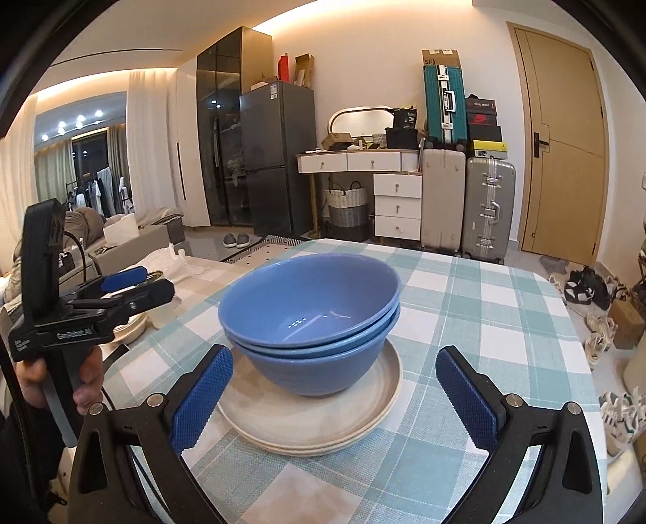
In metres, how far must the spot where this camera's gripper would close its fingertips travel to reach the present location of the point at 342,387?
0.14

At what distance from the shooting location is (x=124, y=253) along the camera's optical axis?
964 millimetres

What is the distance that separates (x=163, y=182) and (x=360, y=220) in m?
3.11

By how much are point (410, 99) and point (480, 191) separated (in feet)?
3.83

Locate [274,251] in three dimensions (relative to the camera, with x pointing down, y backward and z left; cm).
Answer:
(-26.1, -223.9, 55.6)

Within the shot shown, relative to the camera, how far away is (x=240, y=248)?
2.38 m

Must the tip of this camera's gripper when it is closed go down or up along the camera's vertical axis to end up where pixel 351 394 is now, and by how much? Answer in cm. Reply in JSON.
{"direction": "down", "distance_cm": 9.9}

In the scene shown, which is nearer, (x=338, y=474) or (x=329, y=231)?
(x=338, y=474)

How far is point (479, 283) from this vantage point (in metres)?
0.52

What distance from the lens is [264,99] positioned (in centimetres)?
192.2

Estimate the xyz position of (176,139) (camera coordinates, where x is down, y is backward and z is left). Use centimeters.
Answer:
(-211.4, -271.4, 238.8)

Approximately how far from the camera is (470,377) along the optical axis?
8.3 cm

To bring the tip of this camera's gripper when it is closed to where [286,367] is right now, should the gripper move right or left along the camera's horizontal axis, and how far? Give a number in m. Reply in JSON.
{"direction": "left", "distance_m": 0.041}

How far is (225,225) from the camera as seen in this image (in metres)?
3.20

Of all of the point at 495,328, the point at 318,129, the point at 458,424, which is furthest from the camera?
the point at 318,129

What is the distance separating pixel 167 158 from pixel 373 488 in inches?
169.03

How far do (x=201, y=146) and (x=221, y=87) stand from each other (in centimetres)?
88.6

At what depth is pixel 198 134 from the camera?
2.57 metres

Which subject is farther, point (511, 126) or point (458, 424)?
point (511, 126)

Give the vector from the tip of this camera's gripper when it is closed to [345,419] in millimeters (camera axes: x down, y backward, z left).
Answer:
(116, -109, -10)

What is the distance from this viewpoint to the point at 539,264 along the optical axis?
68.53 inches

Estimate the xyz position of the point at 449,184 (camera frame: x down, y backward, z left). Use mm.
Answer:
(-733, -1665, -880)

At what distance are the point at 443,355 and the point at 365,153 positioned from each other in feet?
6.75

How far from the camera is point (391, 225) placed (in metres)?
2.07

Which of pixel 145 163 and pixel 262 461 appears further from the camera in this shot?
pixel 145 163

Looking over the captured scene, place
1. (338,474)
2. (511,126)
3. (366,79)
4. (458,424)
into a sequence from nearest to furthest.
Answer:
(338,474) < (458,424) < (511,126) < (366,79)

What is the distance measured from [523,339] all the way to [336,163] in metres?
2.02
